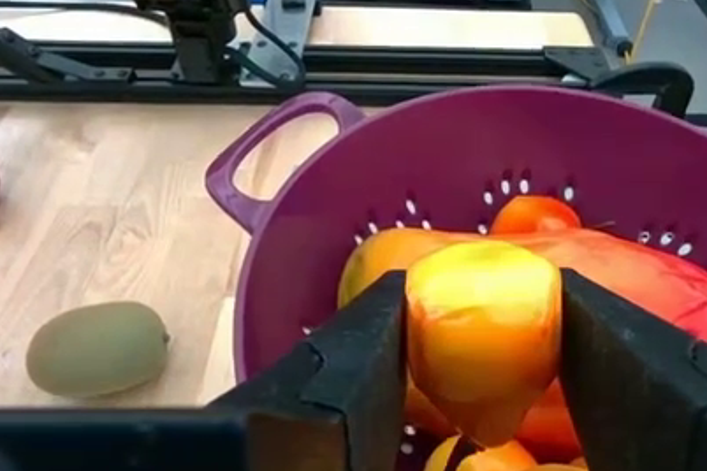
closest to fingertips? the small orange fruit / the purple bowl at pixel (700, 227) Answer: small orange fruit
